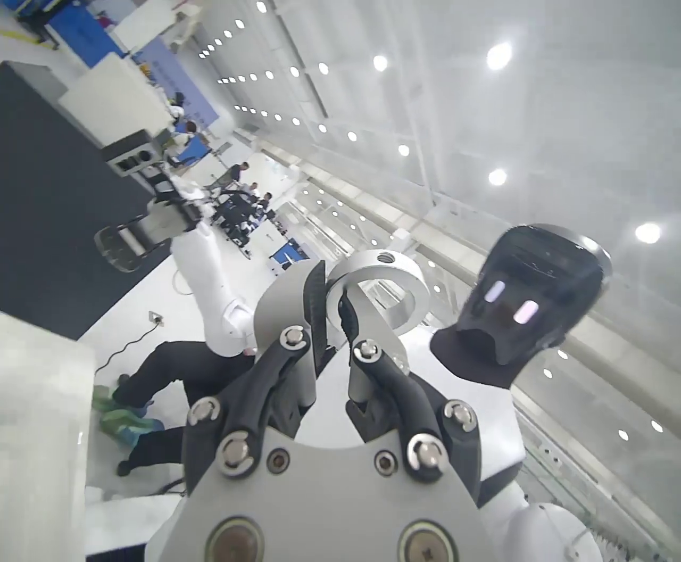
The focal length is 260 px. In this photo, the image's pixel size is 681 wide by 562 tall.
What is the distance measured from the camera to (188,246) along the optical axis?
488 mm

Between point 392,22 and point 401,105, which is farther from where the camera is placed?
point 401,105

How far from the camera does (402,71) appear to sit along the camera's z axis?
3755mm

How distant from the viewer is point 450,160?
4.421 m

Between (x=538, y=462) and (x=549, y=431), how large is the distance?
30.00 inches

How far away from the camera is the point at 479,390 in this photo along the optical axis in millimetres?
357

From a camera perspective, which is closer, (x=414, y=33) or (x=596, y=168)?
(x=596, y=168)

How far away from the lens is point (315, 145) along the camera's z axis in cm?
702.6

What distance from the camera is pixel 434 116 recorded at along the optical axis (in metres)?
3.988

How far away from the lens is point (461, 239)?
5.595 metres

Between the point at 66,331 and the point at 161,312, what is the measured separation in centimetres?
103.9

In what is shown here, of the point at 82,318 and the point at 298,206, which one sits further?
the point at 298,206

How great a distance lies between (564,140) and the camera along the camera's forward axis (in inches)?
115.06

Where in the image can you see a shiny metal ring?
[363,264]

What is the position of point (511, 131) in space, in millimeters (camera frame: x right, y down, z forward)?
(2462, -2115, 3323)

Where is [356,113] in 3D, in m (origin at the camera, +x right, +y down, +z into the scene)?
(0.507, -3.610, 5.223)

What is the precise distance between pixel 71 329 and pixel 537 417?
825.2cm

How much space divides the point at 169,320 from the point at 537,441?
8.016 meters
